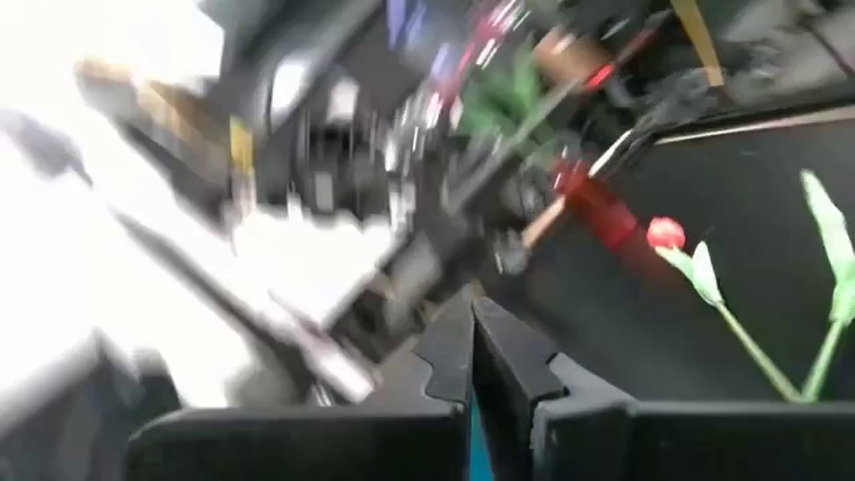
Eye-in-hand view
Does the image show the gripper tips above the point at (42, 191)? no
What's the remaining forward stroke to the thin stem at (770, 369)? roughly 5.3 inches
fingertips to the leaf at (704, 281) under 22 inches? yes
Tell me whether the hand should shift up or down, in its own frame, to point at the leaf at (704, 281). down
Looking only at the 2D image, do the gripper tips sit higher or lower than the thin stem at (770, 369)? higher
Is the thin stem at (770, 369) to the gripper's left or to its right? right
